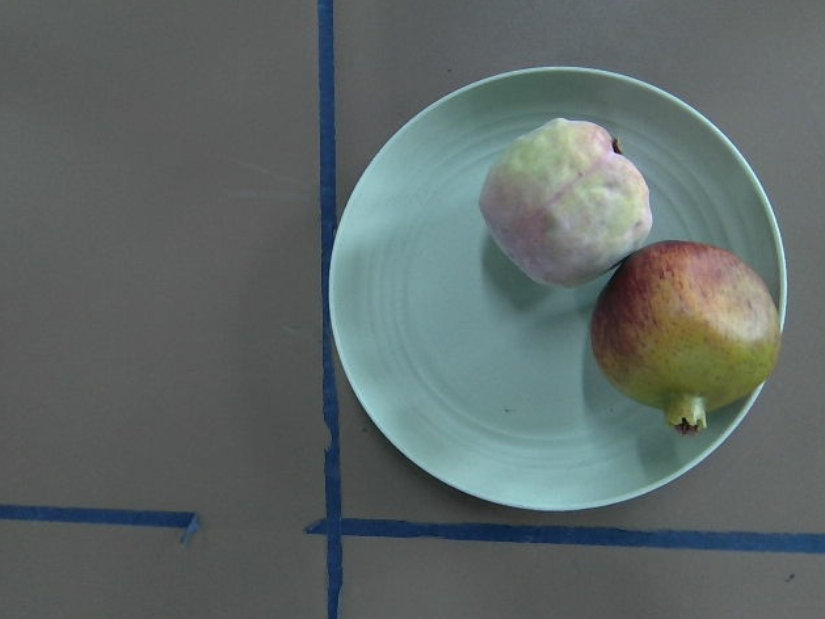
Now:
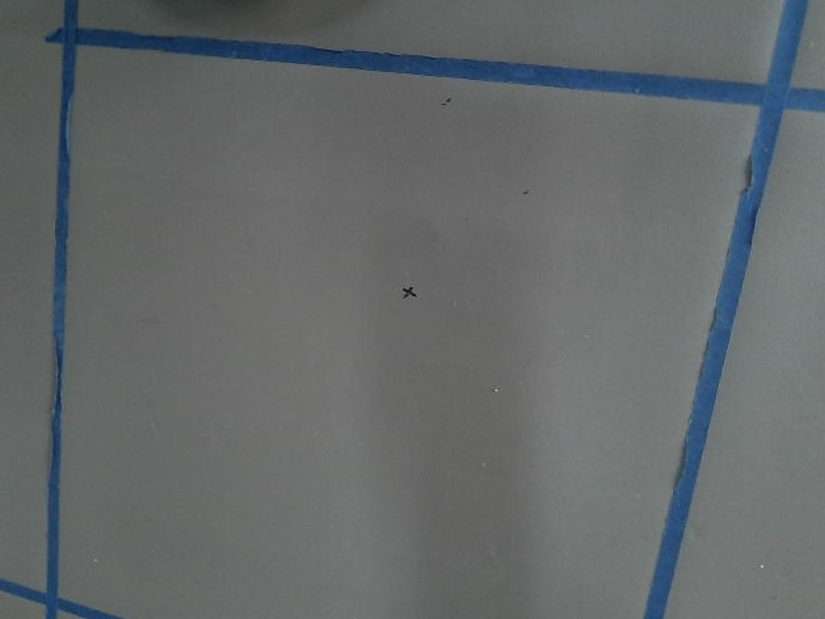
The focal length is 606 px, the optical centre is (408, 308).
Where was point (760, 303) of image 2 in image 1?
out of view
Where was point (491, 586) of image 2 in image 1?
out of view
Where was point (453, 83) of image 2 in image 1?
[788, 556]
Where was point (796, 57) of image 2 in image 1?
out of view
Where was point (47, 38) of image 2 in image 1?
[308, 530]
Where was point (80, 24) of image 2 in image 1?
[347, 515]
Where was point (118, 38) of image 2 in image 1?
[392, 528]
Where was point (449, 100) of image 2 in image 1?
[788, 574]
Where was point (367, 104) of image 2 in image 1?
[694, 582]
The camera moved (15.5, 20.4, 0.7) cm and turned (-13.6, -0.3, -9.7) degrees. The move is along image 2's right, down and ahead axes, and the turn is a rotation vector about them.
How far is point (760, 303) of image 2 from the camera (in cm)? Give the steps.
Match in image 1: out of view, so can't triangulate
Depth ≈ 30.7 cm
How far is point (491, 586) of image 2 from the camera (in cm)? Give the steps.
Match in image 1: out of view, so can't triangulate
Depth ≈ 36.4 cm
